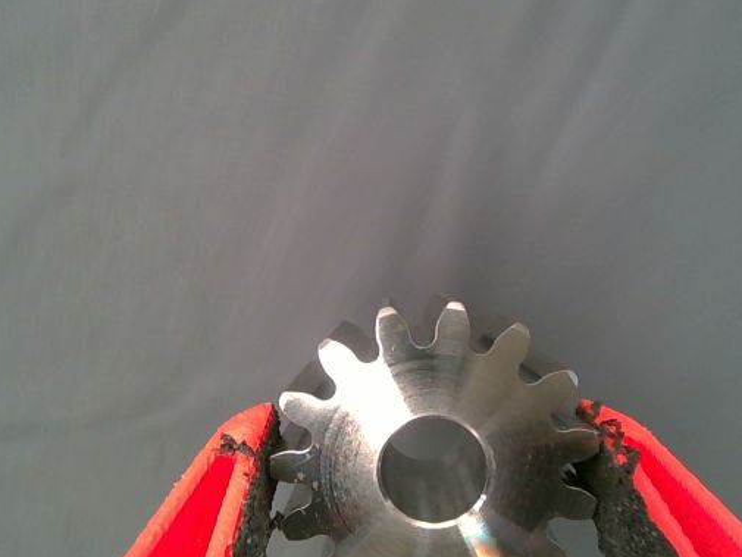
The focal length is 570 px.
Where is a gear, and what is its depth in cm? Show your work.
Pixel: (440, 520)
Opposite edges: (272, 457), (564, 472)
Span in the image = sqrt((564 - 272)^2 + (472 - 457)^2) = 292 px
True span: about 4.3 cm
Distance from the camera = focal length * true span / span in the image = 570 * 4.3 / 292 = 8.4 cm
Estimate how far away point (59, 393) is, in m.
0.232
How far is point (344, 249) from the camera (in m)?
0.225
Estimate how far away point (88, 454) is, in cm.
23.8
